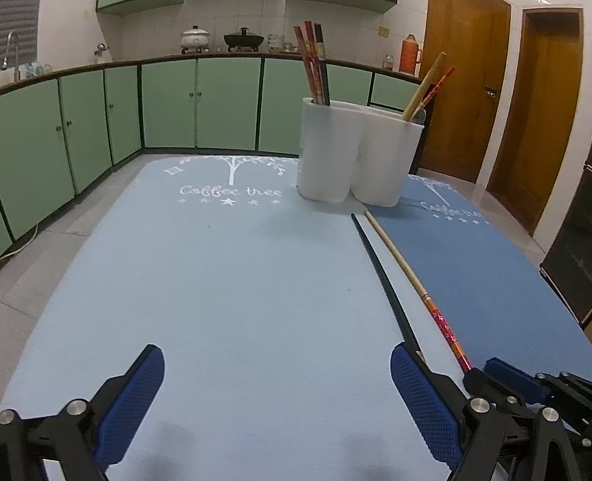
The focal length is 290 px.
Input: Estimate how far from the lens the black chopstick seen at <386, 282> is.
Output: 242 millimetres.
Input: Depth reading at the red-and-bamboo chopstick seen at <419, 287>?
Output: 242 millimetres.
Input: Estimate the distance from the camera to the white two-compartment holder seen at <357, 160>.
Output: 345 millimetres.
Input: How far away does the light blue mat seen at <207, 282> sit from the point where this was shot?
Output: 218 millimetres.
